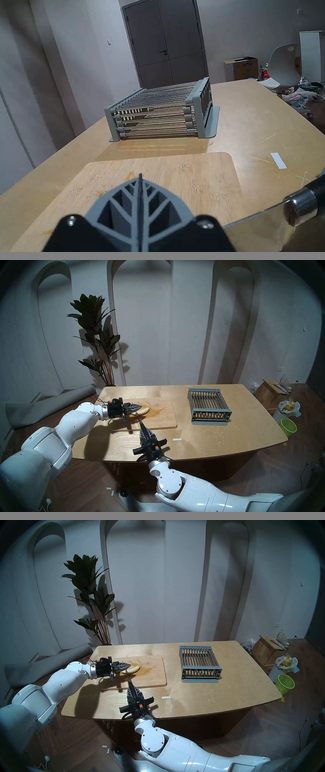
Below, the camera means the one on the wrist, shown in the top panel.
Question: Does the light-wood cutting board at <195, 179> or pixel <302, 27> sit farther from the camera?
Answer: Pixel <302, 27>

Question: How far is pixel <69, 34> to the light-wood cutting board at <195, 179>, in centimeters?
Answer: 230.1 cm

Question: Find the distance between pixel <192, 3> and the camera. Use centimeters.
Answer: 368.0 cm

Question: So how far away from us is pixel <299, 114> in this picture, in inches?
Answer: 16.2 in

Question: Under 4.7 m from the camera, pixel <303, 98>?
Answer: Yes

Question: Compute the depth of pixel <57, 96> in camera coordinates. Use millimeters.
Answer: 1930 mm

